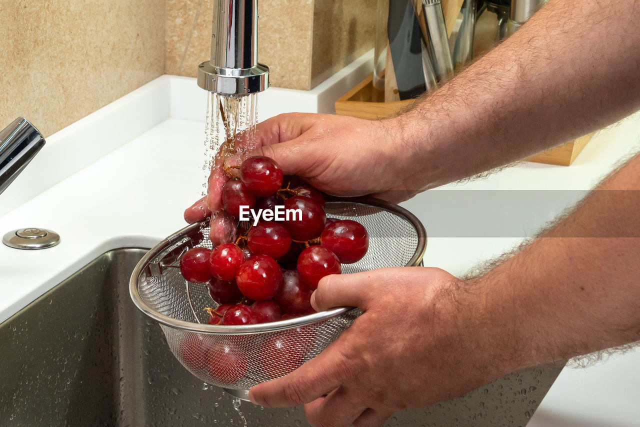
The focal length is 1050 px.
Q: Depth to the red grape at pixel (x=345, y=240), please. Answer in m. No need to be exact. Reply in plain English.
A: Its depth is about 0.73 m.
Q: I'm curious how wide the red grape at pixel (x=345, y=240) is. Answer in m. No need to be exact. Reply in plain English.
A: Around 0.03 m across.
Q: how long is the thing, the colander rim at pixel (x=278, y=324)
Answer in m. No need to be exact. Reply in plain English.
A: close to 0.19 m
Q: The wooden knife block at pixel (x=381, y=109) length (m)? No need to be exact. Reply in plain English.
A: 0.24 m or so.
Q: Tell me: the bunch of red grapes at pixel (x=268, y=264) or the wooden knife block at pixel (x=381, y=109), which is nearer the camera? Reply in plain English.
A: That's the bunch of red grapes.
